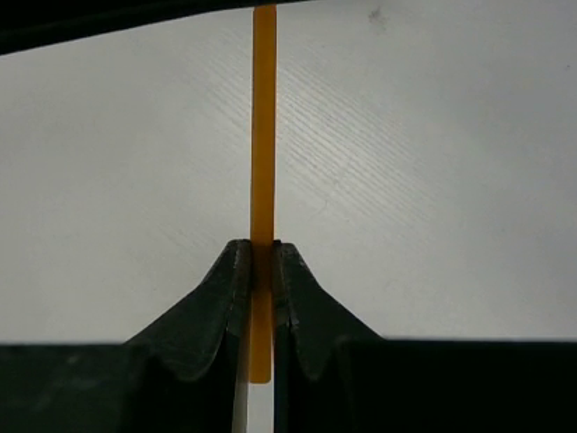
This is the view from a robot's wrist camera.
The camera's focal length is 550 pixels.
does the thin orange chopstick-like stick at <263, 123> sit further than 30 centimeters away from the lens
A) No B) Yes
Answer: A
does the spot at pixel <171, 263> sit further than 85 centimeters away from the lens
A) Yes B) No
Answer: B
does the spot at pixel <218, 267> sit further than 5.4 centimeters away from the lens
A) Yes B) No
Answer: A
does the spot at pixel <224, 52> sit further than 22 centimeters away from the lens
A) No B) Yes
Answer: B
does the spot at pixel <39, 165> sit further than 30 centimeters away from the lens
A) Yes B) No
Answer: A
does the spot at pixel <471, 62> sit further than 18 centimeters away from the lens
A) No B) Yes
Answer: B
